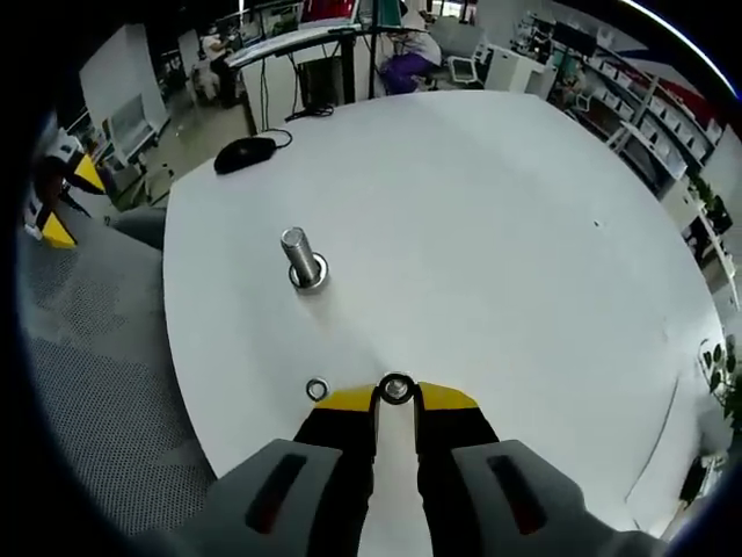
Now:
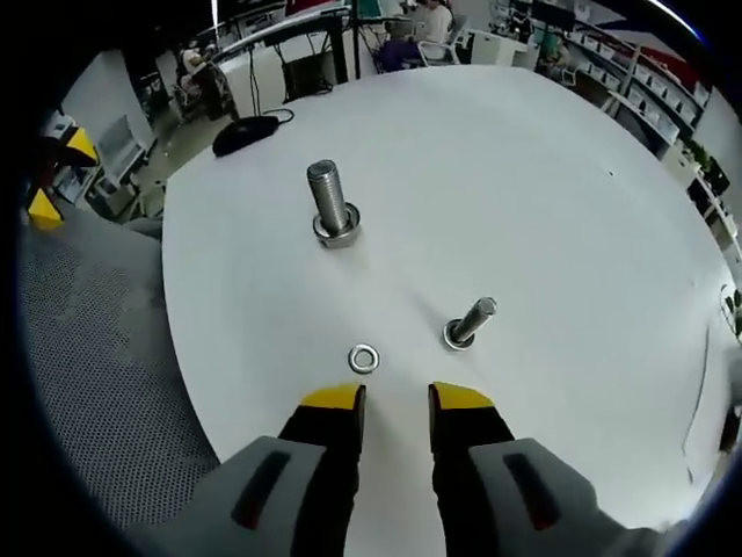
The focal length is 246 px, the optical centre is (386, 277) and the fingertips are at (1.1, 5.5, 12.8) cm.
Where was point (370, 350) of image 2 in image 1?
[324, 382]
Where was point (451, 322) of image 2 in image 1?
[393, 370]
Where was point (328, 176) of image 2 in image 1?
[299, 245]
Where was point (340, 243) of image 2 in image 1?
[310, 291]
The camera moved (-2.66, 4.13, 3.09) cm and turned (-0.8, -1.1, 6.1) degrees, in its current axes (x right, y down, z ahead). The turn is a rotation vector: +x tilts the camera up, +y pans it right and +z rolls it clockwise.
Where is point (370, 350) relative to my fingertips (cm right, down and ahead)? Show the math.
In image 1: (324, 382)
Lens distortion: too large to triangulate
Depth by eye ≈ 15.0 cm
Right of the camera ≈ -1.0 cm
Down from the camera ≈ 4.6 cm
From the fingertips = (right, down, depth) − fingertips = (-1.0, 4.6, 15.0) − (1.1, 5.5, 12.8) = (-2.1, -0.9, 2.2) cm
Would closing now pinch that exact spot? no
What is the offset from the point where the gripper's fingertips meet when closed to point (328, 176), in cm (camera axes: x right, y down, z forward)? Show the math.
In image 1: (299, 245)
Lens distortion: too large to triangulate
Depth by eye ≈ 13.5 cm
Right of the camera ≈ -3.4 cm
Down from the camera ≈ -6.0 cm
From the fingertips = (right, down, depth) − fingertips = (-3.4, -6.0, 13.5) − (1.1, 5.5, 12.8) = (-4.5, -11.5, 0.7) cm
Would closing now pinch that exact spot? no
